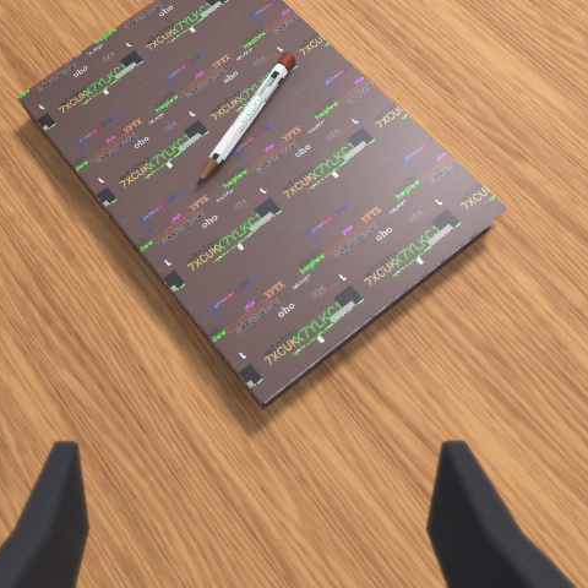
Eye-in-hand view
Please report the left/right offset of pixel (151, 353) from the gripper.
left 4.4 centimetres

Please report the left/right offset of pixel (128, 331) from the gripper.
left 5.7 centimetres

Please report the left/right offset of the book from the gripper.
right 2.5 centimetres

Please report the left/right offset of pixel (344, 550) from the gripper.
right 5.3 centimetres

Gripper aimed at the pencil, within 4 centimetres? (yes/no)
yes

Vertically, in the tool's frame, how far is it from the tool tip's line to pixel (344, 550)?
down 15.7 centimetres

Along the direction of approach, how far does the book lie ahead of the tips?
roughly 23.8 centimetres

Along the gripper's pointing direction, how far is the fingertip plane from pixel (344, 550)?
roughly 12.5 centimetres

